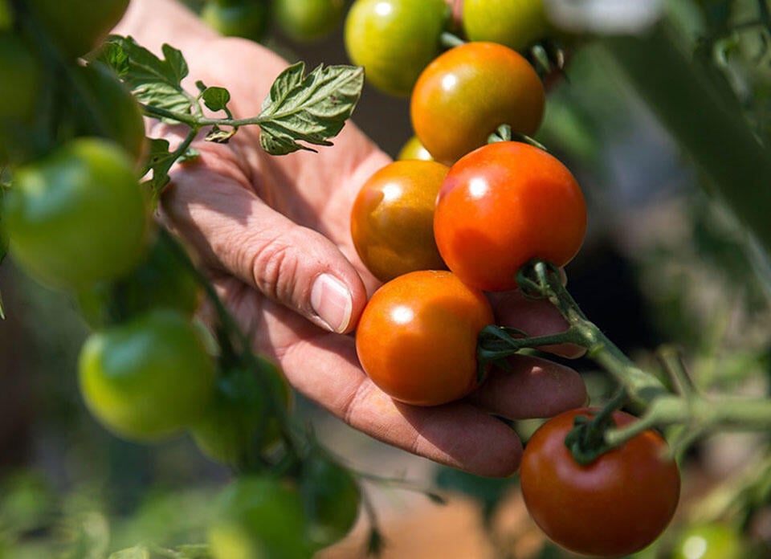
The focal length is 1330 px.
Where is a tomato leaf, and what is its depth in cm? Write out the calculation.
Position in the image: (308, 107)
Opposite edges: (259, 141), (362, 68)
Span in pixels = √((362 - 259)² + (141 - 68)²) = 126 px
Real span ≈ 3.2 cm
Depth = focal length · real span / span in pixels = 1330 · 3.2 / 126 = 33.8 cm
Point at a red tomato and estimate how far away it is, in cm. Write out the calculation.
Position in the image: (507, 214)
Opposite edges: (437, 246), (577, 183)
Span in pixels = √((577 - 437)² + (246 - 183)²) = 154 px
Real span ≈ 4.0 cm
Depth = focal length · real span / span in pixels = 1330 · 4.0 / 154 = 34.5 cm
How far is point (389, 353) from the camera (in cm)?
35.6
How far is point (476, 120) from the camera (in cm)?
38.2
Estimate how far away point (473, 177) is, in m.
0.349
